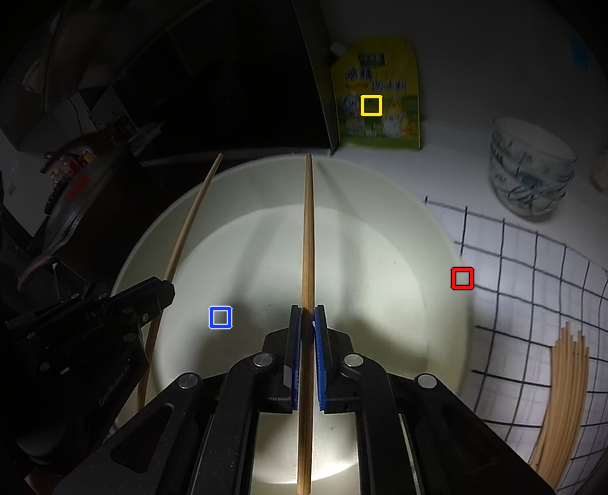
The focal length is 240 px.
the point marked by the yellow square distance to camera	0.29 metres.
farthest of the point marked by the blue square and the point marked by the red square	The point marked by the blue square.
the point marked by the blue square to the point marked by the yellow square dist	0.33 metres.
